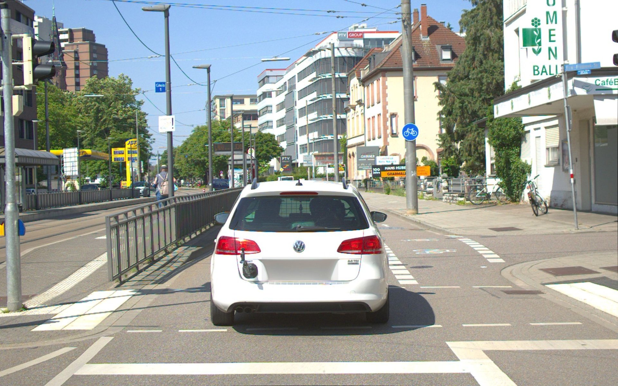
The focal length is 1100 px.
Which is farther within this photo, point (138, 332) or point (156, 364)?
point (138, 332)

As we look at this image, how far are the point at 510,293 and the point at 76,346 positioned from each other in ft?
19.7

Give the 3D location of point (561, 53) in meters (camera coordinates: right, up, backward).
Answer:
(8.00, 4.24, -34.70)

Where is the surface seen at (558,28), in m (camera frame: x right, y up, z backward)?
(7.79, 4.96, -34.13)

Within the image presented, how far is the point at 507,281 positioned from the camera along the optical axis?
593 inches

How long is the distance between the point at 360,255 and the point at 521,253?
9991 mm

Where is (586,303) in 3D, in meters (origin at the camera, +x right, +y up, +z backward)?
(3.24, -1.32, -12.78)

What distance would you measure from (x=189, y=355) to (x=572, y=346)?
3333mm

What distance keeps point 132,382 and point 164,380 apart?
29 cm

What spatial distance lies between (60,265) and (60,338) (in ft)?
26.4

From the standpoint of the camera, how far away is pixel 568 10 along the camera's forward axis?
3472cm

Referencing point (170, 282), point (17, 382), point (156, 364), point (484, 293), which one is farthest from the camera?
point (170, 282)

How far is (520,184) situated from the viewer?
4300 cm

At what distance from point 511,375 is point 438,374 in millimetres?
542

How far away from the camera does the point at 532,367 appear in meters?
8.63

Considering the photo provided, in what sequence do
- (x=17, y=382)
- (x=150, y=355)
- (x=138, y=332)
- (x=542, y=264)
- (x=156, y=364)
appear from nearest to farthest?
(x=17, y=382)
(x=156, y=364)
(x=150, y=355)
(x=138, y=332)
(x=542, y=264)

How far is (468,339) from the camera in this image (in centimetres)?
1030

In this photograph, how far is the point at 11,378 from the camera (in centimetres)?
846

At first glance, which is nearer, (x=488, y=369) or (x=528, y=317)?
(x=488, y=369)

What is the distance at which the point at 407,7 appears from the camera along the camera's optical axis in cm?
3923

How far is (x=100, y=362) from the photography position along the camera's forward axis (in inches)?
351

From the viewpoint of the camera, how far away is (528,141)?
1681 inches

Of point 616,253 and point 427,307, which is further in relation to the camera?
point 616,253
